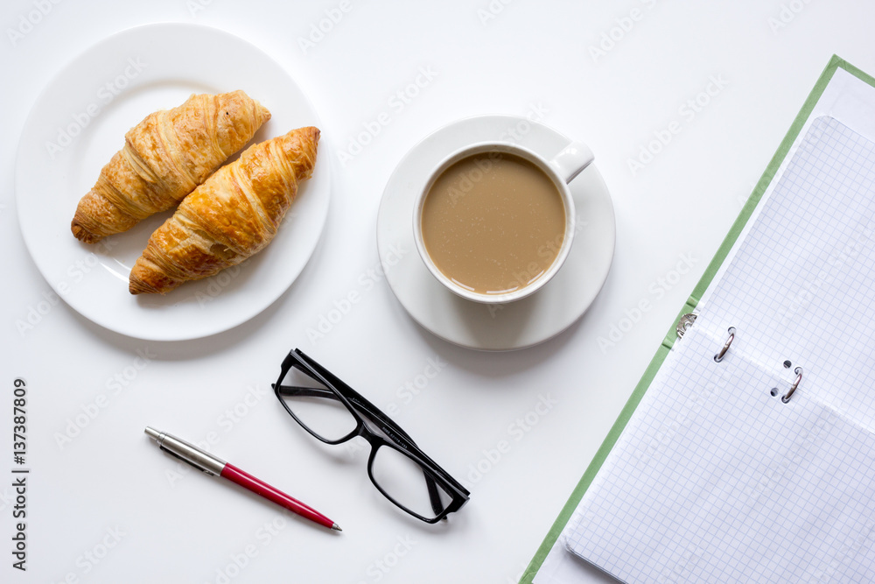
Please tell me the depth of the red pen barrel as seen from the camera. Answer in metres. Estimated at 0.387 m.
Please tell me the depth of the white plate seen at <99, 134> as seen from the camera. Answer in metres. Estimated at 0.380 m.
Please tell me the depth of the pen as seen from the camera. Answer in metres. Estimated at 0.387 m.
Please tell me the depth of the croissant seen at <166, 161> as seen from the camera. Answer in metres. Estimated at 0.357 m.
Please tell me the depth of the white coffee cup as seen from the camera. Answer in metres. Estimated at 0.327 m.
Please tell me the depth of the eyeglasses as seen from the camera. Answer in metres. Estimated at 0.391 m.
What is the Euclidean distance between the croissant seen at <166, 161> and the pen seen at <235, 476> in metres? Around 0.190 m, point to point.
